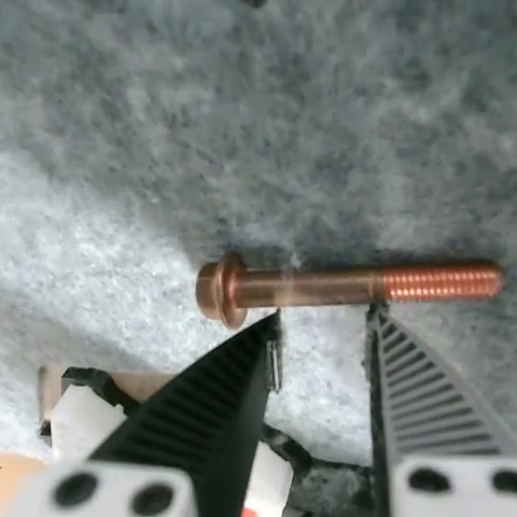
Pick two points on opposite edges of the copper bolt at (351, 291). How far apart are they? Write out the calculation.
Physical span ~ 7.4 cm
Opposite edges: (196, 291), (498, 291)
Span in the image = 498 - 196 = 302 px
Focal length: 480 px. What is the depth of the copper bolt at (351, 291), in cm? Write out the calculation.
Distance from the camera = focal length * physical span / span in the image = 480 * 7.4 / 302 = 11.8 cm
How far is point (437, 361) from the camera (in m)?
0.102
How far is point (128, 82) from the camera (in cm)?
11.4
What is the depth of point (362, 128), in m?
0.104
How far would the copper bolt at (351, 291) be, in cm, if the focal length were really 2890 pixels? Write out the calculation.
Distance from the camera = focal length * physical span / span in the image = 2890 * 7.4 / 302 = 70.8 cm
